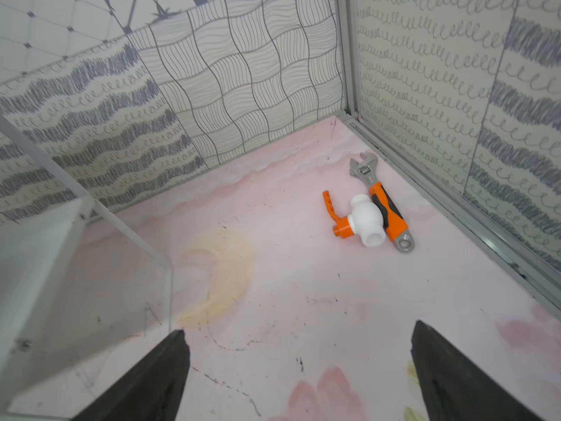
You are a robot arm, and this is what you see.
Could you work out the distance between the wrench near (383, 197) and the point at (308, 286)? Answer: 167 mm.
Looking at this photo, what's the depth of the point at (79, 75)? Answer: 434 mm.
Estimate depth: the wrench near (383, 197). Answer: 345 mm.
